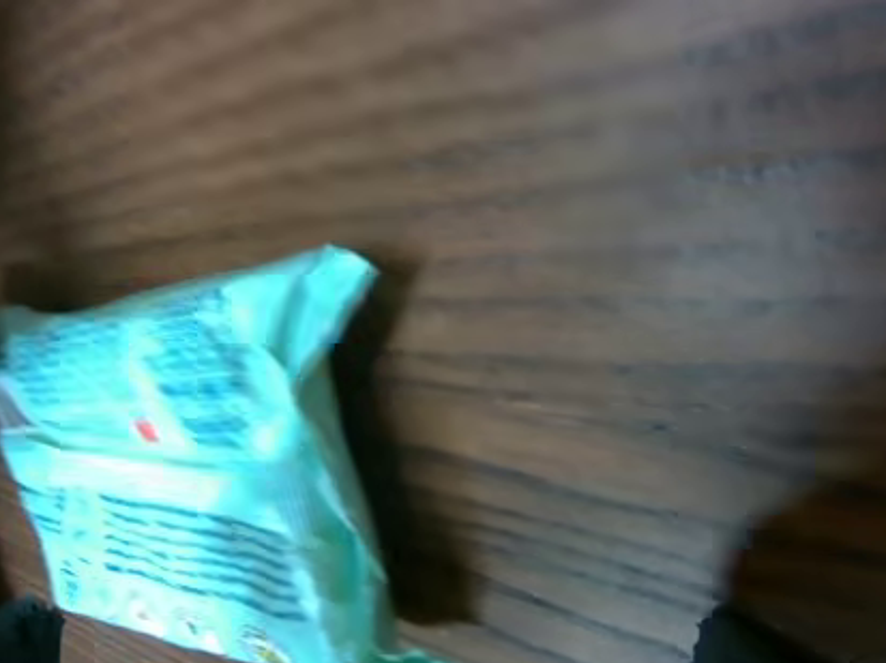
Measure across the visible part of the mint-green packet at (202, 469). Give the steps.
Actual size: about 7.0 cm
Endpoints: (169, 289), (238, 660)
Size in the image = sqrt((238 - 169)^2 + (660 - 289)^2) = 377 px
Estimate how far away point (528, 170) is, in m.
0.099
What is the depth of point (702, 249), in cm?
8.9
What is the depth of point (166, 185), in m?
0.140
